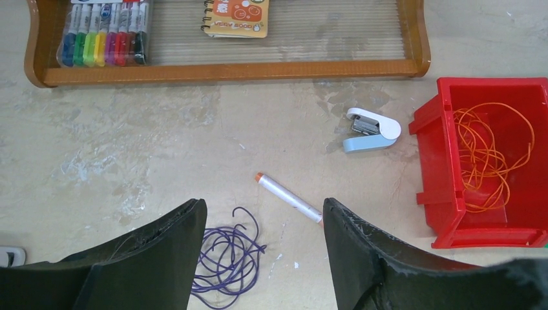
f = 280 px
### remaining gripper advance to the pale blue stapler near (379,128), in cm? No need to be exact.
Looks like 17 cm.

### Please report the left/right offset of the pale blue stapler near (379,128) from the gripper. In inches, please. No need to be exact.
Something like 5 in right.

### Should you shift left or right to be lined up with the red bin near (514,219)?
Pretty sure it's right.

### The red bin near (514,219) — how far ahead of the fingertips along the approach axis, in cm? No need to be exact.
8 cm along the approach axis.

